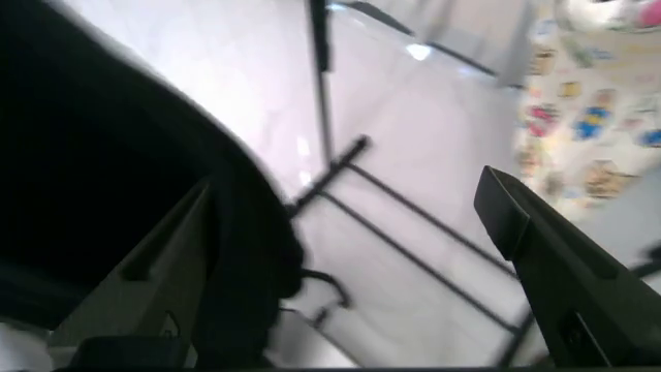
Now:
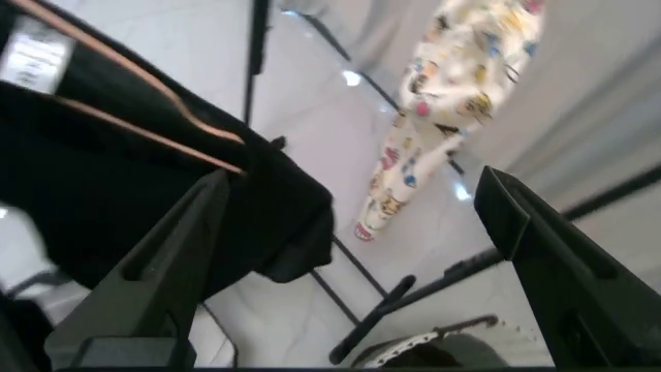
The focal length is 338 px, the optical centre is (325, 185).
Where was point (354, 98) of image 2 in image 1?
[428, 72]
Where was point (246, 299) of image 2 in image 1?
[372, 322]
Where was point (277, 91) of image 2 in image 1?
[344, 89]
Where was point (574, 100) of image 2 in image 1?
out of view
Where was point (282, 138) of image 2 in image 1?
[364, 138]
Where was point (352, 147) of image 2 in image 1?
[443, 126]
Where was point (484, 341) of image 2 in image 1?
out of view
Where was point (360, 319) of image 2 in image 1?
[513, 325]
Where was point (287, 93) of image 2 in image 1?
[355, 88]
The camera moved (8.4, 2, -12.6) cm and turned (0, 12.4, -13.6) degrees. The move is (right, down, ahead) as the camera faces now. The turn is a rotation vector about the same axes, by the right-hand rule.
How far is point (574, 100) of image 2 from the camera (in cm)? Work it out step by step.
In image 1: out of view, so can't triangulate
Depth by eye ≈ 103.1 cm
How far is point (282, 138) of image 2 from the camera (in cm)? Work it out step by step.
In image 1: (364, 138)
Lens distortion: small
With the camera's turn undone = (364, 138) rotated by (0, -12.4, 13.6) degrees = (301, 140)
Parallax in x = 301 - 282 = 19 px
Pixels from centre = 301 - 325 = -24 px
Depth = (focal length * move right - pixels from centre * move ahead) / parallax = (338 * 8.4 - (-24) * (-12.6)) / 19 = (2839.2 - 302.4) / 19 = 2536.8 / 19 = 133.5 cm
